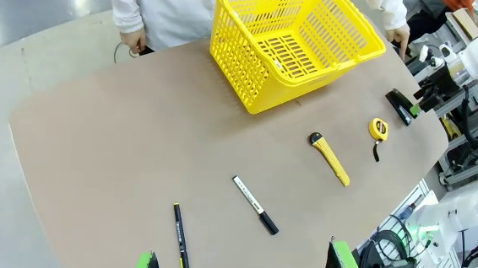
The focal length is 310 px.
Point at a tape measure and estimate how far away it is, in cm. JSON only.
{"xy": [377, 125], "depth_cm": 74.7}
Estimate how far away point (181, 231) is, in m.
0.522
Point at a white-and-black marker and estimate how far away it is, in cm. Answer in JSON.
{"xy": [263, 216], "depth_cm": 57.5}
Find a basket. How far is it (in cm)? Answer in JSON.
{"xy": [290, 33], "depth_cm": 77.6}
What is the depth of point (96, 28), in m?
1.645
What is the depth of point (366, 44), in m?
0.641
